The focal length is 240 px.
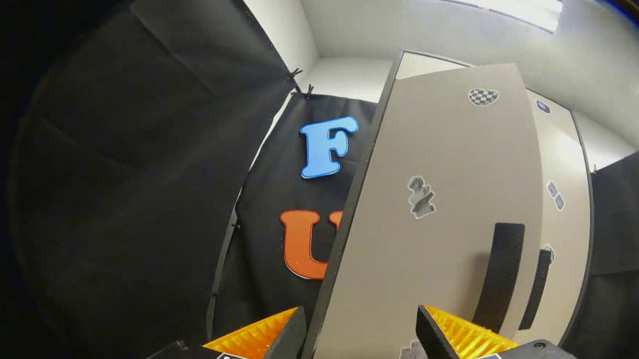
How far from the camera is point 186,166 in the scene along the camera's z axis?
0.65 m

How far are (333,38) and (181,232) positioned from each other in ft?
6.54

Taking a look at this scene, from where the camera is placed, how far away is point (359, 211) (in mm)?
320

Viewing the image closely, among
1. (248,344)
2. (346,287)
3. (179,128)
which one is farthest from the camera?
(179,128)

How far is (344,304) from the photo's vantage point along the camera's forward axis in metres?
0.27

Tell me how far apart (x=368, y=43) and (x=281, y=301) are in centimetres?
213.4

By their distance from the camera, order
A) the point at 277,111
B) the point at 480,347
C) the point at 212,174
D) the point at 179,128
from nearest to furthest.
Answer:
the point at 480,347, the point at 179,128, the point at 212,174, the point at 277,111

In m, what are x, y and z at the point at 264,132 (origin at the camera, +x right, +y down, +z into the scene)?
(-0.250, -0.241, 0.989)

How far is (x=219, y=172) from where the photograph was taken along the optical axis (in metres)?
0.79

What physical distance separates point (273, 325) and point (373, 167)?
283 millimetres

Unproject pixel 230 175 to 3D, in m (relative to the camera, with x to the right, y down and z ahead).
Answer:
(-0.343, -0.024, 0.838)

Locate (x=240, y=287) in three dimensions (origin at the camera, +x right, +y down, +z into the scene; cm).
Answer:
(-32.8, 45.7, 77.5)

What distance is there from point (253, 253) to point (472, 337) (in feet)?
2.73

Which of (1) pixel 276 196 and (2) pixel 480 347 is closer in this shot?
(2) pixel 480 347

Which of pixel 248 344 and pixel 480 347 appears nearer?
pixel 480 347

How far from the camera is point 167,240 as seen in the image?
59.2 cm

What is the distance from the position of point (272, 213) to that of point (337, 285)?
0.60 m

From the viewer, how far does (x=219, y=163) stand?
2.553ft

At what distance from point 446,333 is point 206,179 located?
2.635ft

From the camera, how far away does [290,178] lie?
3.024ft

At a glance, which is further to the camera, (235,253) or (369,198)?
(235,253)

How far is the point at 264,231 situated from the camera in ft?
2.73

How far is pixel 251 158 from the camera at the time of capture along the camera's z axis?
36.76 inches
